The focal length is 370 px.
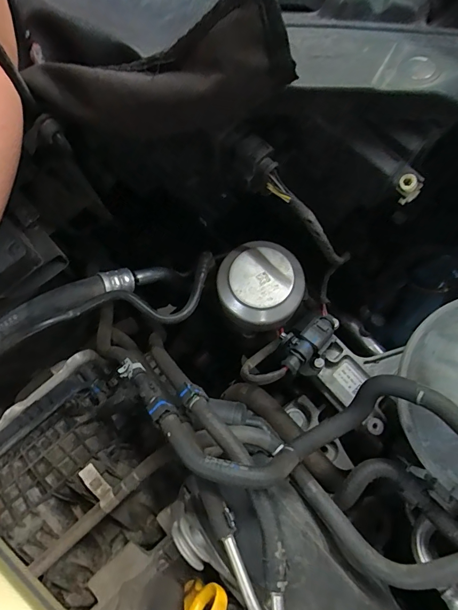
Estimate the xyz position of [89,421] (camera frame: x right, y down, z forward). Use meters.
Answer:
(-0.148, 0.124, 0.391)

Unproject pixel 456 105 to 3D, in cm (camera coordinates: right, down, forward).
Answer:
(15.0, -13.2, 24.3)

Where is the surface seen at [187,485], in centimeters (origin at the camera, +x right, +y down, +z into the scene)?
(-3.8, 16.5, 33.5)

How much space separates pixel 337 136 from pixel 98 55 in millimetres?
188

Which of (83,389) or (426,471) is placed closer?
(426,471)

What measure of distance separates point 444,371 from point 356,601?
7.38 inches

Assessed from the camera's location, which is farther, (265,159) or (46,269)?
(46,269)

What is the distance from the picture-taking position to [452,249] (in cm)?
39.2

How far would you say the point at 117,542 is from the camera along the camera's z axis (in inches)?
15.09

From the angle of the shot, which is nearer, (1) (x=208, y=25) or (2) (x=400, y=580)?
(1) (x=208, y=25)

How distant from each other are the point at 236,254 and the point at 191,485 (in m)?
0.221

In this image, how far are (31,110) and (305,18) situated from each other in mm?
214

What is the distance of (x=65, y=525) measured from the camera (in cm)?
36.1

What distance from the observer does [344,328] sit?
0.431 metres

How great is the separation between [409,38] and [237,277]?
219mm

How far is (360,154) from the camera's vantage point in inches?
10.93

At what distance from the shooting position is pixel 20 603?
0.197 m

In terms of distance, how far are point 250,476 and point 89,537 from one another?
0.246 meters

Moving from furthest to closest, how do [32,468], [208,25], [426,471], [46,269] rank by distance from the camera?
[46,269] > [32,468] > [426,471] > [208,25]

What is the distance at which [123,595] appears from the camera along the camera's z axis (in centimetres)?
32.6

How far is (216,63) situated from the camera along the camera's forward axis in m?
0.215

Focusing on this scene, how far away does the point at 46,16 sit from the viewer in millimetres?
271

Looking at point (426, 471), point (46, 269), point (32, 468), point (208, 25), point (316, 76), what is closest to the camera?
point (208, 25)
